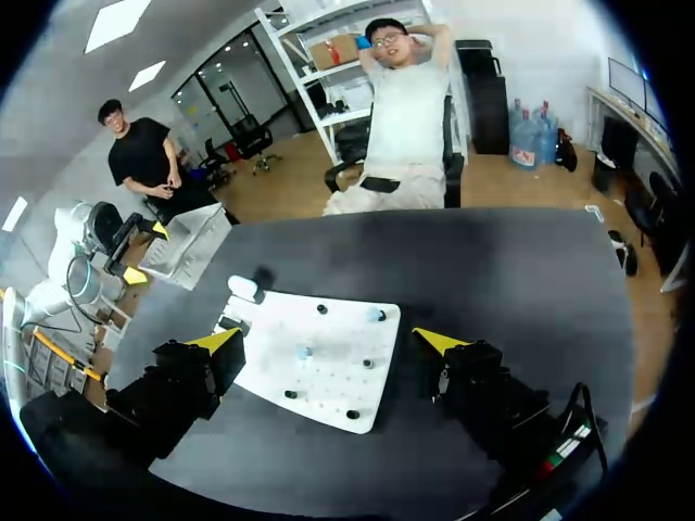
Under 40 cm from the camera, pixel <329, 423>? Return a boolean.

True

What is the distance between the camera and pixel <227, 197>, in cm? No need to be exact. Just the number.

293

Is pixel <510, 318> or is pixel <488, 84> the farther one from the camera?

pixel <488, 84>

What is the distance between the camera and pixel <403, 103>, in cm? No need to be exact. Just the number.

78

Give the 3D distance separating pixel <329, 423> and pixel <280, 78>. Give it in cm. No need to be exact. Just the number.

413

